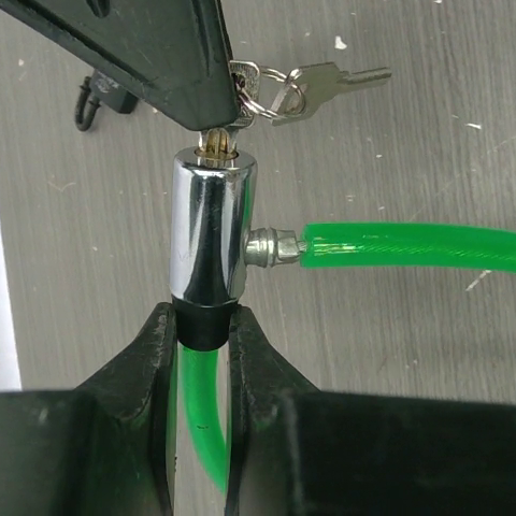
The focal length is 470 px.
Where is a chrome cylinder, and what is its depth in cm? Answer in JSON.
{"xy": [213, 183], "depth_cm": 11.4}
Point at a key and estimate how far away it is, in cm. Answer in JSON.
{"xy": [320, 81], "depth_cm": 11.7}
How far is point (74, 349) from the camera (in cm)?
56.3
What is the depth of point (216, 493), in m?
0.44
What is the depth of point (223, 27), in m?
0.10
